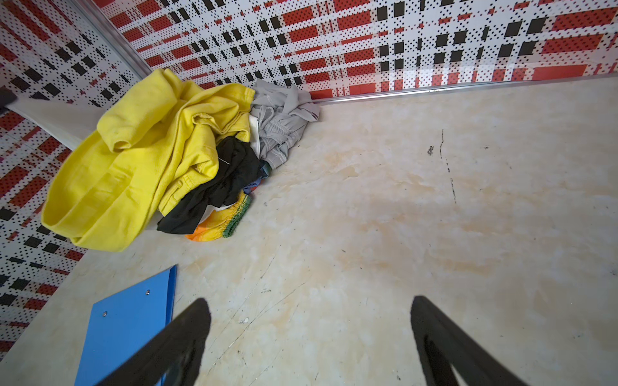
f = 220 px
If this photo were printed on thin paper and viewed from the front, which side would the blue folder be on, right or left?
left
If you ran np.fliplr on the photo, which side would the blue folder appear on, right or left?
right
